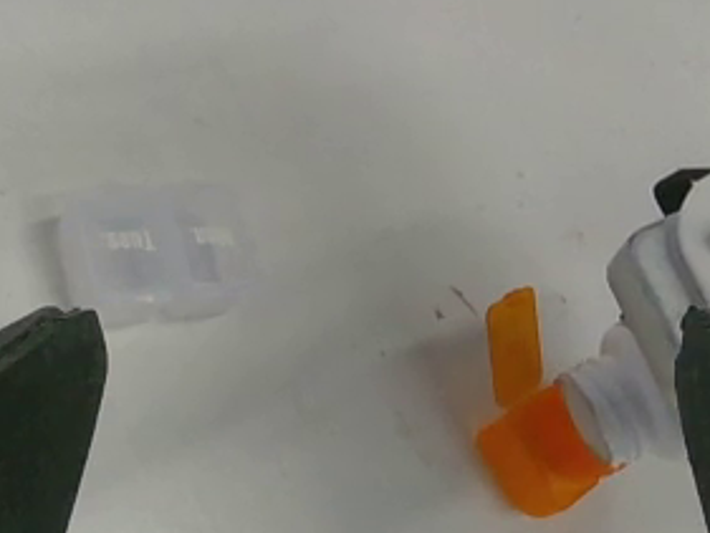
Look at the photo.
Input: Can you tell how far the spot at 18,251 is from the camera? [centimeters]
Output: 30.8
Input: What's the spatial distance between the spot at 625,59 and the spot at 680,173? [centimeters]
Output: 30.6
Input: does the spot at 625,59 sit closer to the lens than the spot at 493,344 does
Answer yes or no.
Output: No
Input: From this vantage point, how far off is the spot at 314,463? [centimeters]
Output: 32.9
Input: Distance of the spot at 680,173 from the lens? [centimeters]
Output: 27.4
